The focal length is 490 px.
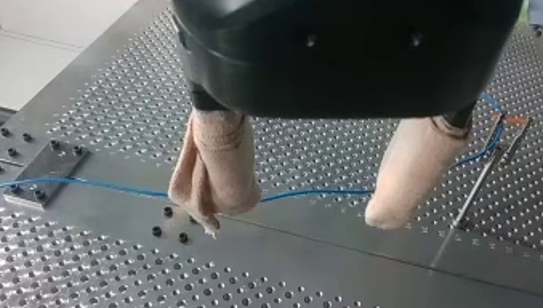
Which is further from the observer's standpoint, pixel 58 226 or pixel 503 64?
pixel 503 64

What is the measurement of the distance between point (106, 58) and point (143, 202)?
1.036 ft

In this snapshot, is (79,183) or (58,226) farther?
(79,183)

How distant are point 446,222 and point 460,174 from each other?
99 millimetres

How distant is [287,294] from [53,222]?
26.6cm

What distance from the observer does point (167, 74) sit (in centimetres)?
76.7

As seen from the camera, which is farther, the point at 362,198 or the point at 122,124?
the point at 122,124

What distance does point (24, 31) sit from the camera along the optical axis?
6.512ft

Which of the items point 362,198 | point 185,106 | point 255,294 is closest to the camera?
point 255,294

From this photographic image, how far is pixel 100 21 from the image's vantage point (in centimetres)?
188.3

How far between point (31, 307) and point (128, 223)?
0.124m

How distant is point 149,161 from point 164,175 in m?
0.033

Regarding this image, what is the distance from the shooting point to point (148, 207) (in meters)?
0.565

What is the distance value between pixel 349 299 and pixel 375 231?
0.101 meters

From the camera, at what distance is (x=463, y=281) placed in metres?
0.526

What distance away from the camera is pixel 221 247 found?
533mm

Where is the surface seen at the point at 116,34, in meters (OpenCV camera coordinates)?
(-0.261, -0.201, 0.840)

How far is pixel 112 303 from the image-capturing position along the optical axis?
0.473 metres

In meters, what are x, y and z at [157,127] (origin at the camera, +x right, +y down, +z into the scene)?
(-0.155, -0.036, 0.672)

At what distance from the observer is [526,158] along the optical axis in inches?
27.44

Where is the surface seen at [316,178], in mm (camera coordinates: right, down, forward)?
(58, 32, 627)

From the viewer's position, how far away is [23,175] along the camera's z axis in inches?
22.75

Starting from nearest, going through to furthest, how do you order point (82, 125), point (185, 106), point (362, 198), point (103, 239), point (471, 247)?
point (103, 239)
point (471, 247)
point (362, 198)
point (82, 125)
point (185, 106)
